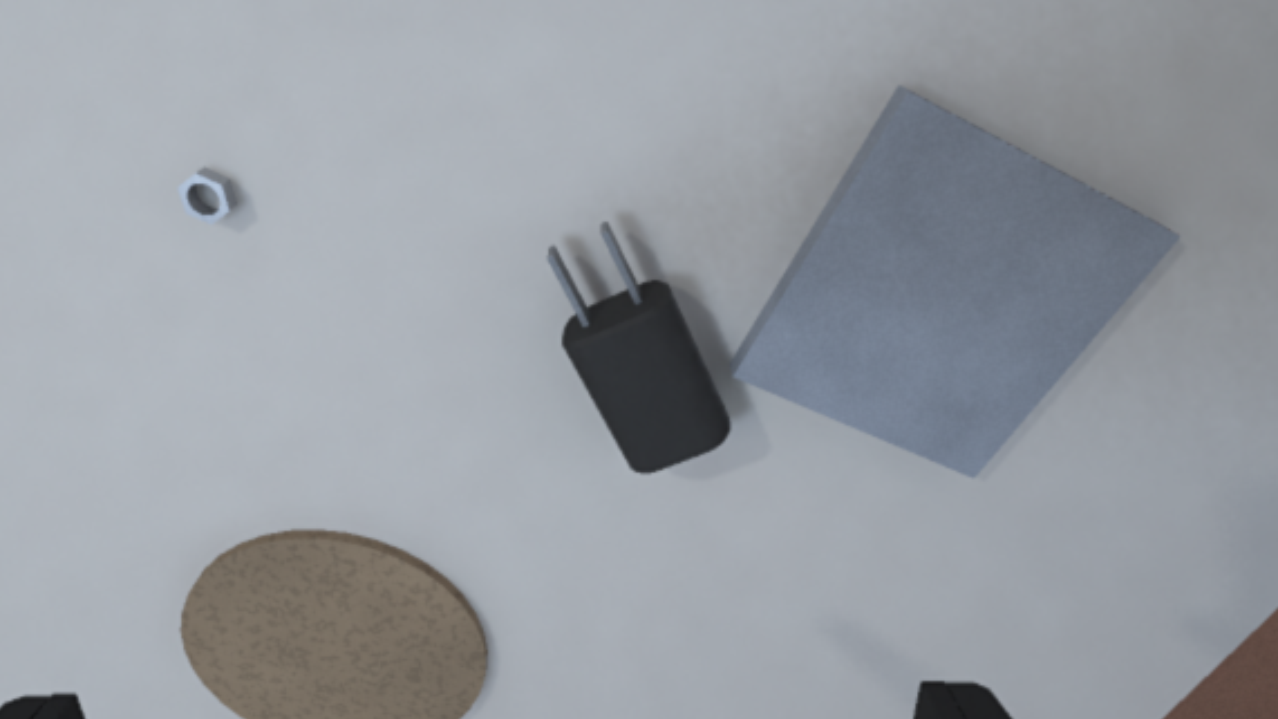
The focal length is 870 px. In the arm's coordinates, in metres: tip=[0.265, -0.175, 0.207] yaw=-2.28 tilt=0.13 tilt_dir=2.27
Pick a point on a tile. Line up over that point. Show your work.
Tile: at (945, 287)
Spot straight below the gripper: (564, 239)
Gap right in the image ≈ 0.084 m
Gap up in the image ≈ -0.009 m
Image right, in the arm's axes = (cos(yaw), sin(yaw)) = (cos(-2.28), sin(-2.28)) = (-0.651, -0.759)
Image up, in the arm's axes = (-sin(yaw), cos(yaw)) = (0.759, -0.651)
Move = gap right * image right + gap up * image up = 0.084 * (-0.651, -0.759) + (-0.009) * (0.759, -0.651) = (-0.062, -0.058) m
New position = tip + move = (0.265, -0.175) + (-0.062, -0.058) = (0.203, -0.233) m
Distance to move = sqrt((-0.062)^2 + (-0.058)^2) = 0.085 m
Lined up already (within 0.02 m)? 0.085 >= 0.02, so no
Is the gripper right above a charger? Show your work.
Charger: at (643, 368)
Spot straight below the gripper: (564, 239)
Gap right in the image ≈ 0.017 m
Gap up in the image ≈ -0.023 m
Image right, in the arm's axes = (cos(yaw), sin(yaw)) = (cos(-2.28), sin(-2.28)) = (-0.651, -0.759)
Image up, in the arm's axes = (-sin(yaw), cos(yaw)) = (0.759, -0.651)
Move = gap right * image right + gap up * image up = 0.017 * (-0.651, -0.759) + (-0.023) * (0.759, -0.651) = (-0.029, 0.002) m
New position = tip + move = (0.265, -0.175) + (-0.029, 0.002) = (0.236, -0.173) m
Distance to move = sqrt((-0.029)^2 + 0.002^2) = 0.029 m
Lined up (within 0.02 m)? 0.029 >= 0.02, so no
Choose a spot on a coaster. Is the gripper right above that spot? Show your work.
Coaster: at (334, 641)
Spot straight below the gripper: (564, 239)
Gap right in the image ≈ -0.072 m
Gap up in the image ≈ -0.123 m
Image right, in the arm's axes = (cos(yaw), sin(yaw)) = (cos(-2.28), sin(-2.28)) = (-0.651, -0.759)
Image up, in the arm's axes = (-sin(yaw), cos(yaw)) = (0.759, -0.651)
Move = gap right * image right + gap up * image up = -0.072 * (-0.651, -0.759) + (-0.123) * (0.759, -0.651) = (-0.046, 0.135) m
New position = tip + move = (0.265, -0.175) + (-0.046, 0.135) = (0.219, -0.040) m
Distance to move = sqrt((-0.046)^2 + 0.135^2) = 0.143 m
Lined up (within 0.02 m)? 0.143 >= 0.02, so no
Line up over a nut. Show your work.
Nut: at (198, 204)
Spot straight below the gripper: (564, 239)
Gap right in the image ≈ -0.080 m
Gap up in the image ≈ 0.008 m
Image right, in the arm's axes = (cos(yaw), sin(yaw)) = (cos(-2.28), sin(-2.28)) = (-0.651, -0.759)
Image up, in the arm's axes = (-sin(yaw), cos(yaw)) = (0.759, -0.651)
Move = gap right * image right + gap up * image up = -0.080 * (-0.651, -0.759) + 0.008 * (0.759, -0.651) = (0.058, 0.056) m
New position = tip + move = (0.265, -0.175) + (0.058, 0.056) = (0.323, -0.119) m
Distance to move = sqrt(0.058^2 + 0.056^2) = 0.081 m
Lined up already (within 0.02 m)? 0.081 >= 0.02, so no
